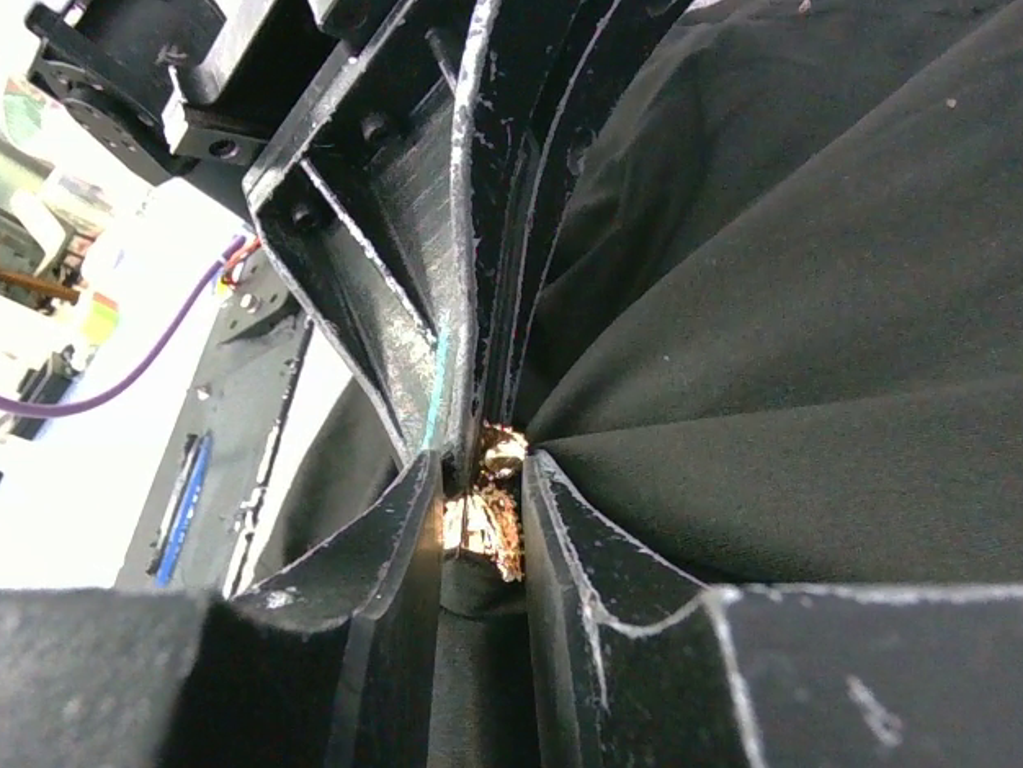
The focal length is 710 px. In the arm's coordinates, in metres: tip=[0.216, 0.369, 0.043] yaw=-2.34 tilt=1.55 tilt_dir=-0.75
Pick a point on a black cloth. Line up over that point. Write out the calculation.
Black cloth: at (855, 388)
Spot straight below the gripper: (480, 460)
Error right in the image ~ 0.069 m
Error up in the image ~ 0.000 m
Image right, in the arm's axes = (cos(yaw), sin(yaw)) = (cos(-2.34), sin(-2.34)) = (-0.696, -0.718)
Image up, in the arm's axes = (-sin(yaw), cos(yaw)) = (0.718, -0.696)
Move = error right * image right + error up * image up = 0.069 * (-0.696, -0.718) + 0.000 * (0.718, -0.696) = (-0.048, -0.050) m
Target = tip + move = (0.216, 0.369) + (-0.048, -0.050) = (0.168, 0.319) m
Distance to move = sqrt((-0.048)**2 + (-0.050)**2) = 0.069 m
Lined up before moving (within 0.02 m)? 0.069 >= 0.02, so no
